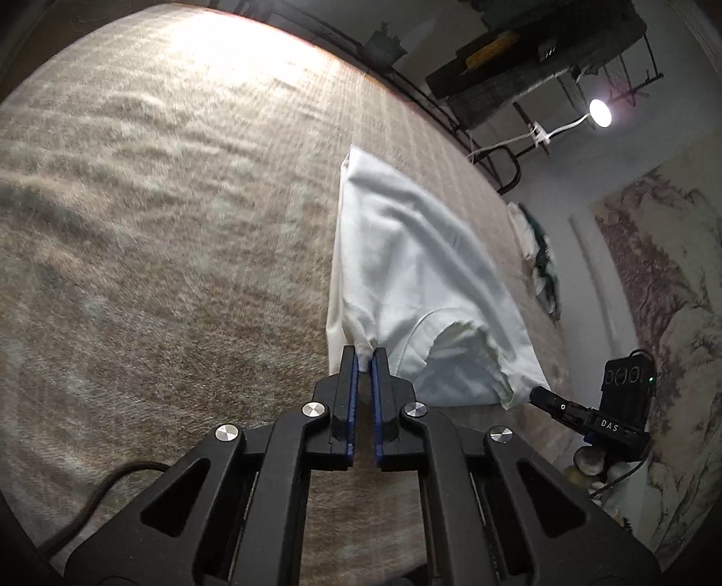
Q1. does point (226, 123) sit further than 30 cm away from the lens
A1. No

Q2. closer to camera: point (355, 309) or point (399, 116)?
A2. Point (355, 309)

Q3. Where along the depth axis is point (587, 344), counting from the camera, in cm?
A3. 92.1 cm

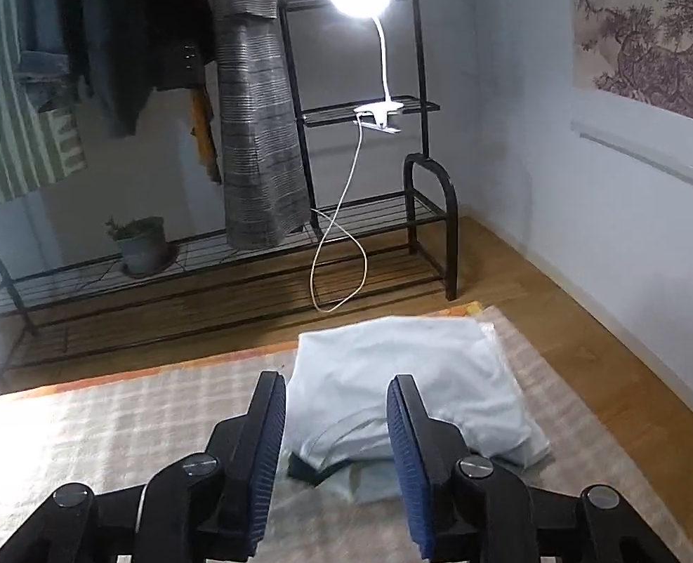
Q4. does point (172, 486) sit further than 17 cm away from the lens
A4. No

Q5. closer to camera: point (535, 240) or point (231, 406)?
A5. Point (231, 406)

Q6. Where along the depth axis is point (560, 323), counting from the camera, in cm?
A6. 106.4 cm

